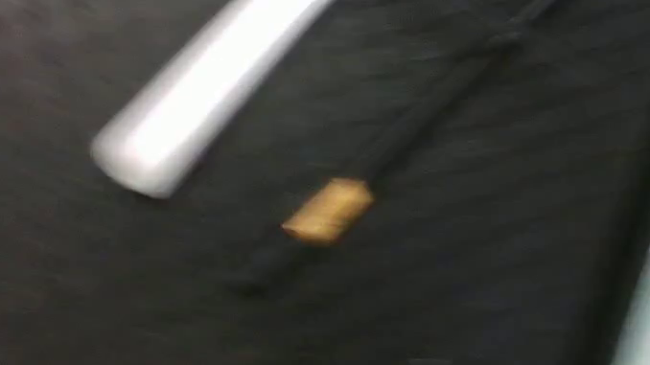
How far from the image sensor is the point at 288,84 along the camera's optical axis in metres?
0.233

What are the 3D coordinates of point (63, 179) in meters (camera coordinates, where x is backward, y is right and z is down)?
(-0.220, -0.063, -0.001)

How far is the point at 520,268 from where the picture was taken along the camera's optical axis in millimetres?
244

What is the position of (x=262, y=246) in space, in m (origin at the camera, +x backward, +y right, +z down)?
(-0.229, -0.016, 0.017)

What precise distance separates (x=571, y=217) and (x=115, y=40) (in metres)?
0.135

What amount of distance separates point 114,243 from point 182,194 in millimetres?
20

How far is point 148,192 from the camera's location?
0.224 meters

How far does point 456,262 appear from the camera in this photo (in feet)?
0.788

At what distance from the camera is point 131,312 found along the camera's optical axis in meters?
0.222

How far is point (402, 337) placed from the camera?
0.776ft

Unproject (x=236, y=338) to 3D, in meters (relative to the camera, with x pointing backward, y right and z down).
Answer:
(-0.227, -0.022, 0.040)

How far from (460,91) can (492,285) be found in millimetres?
56

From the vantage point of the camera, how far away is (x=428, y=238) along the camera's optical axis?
9.41 inches

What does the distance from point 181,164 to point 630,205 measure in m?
0.130

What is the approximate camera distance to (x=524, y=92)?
24.7 centimetres

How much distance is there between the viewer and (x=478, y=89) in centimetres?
24.4

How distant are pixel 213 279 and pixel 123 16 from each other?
7.0 centimetres

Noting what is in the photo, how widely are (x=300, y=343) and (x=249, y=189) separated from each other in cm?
4.2
